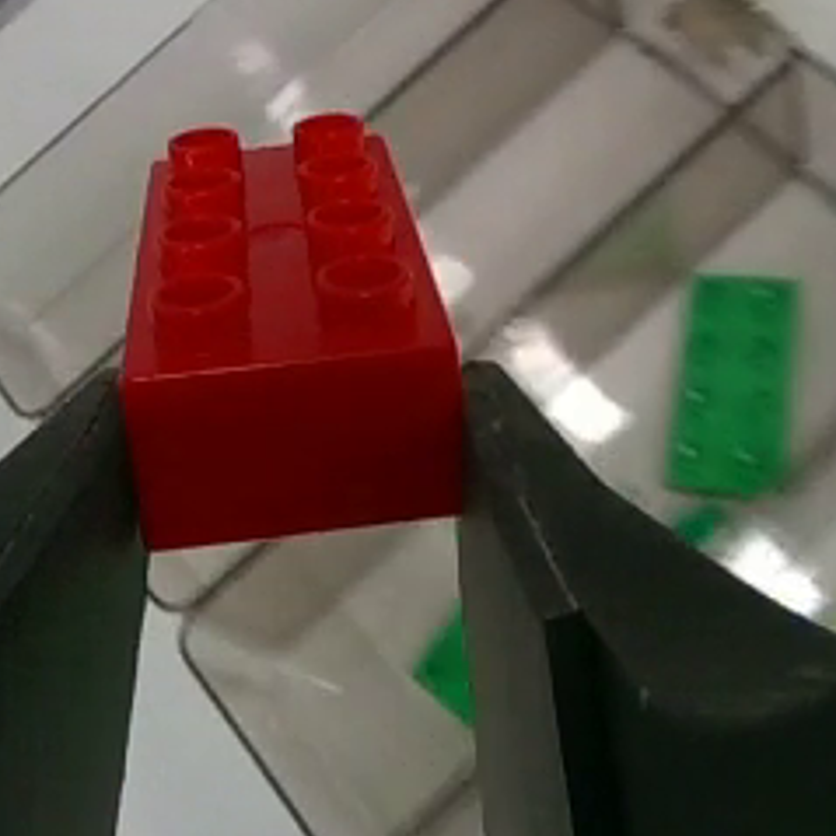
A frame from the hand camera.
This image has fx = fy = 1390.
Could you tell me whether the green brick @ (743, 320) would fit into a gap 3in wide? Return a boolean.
True
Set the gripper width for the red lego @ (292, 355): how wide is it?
Approx. 3.1cm
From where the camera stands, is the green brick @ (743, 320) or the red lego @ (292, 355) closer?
The red lego
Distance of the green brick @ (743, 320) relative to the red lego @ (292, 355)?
Approx. 28.7cm
